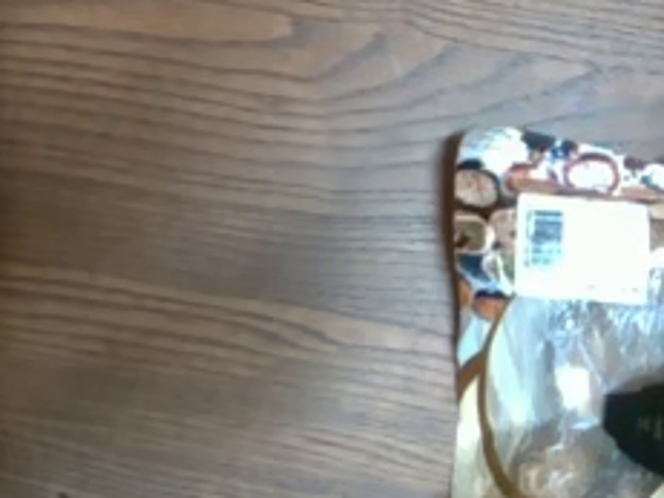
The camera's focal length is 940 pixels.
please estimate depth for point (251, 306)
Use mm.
411 millimetres

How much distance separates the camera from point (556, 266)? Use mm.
394 millimetres

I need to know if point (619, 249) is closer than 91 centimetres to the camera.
yes

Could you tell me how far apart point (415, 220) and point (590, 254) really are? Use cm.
7.5 centimetres

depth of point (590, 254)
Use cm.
39.4 centimetres

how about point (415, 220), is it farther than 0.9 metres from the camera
no

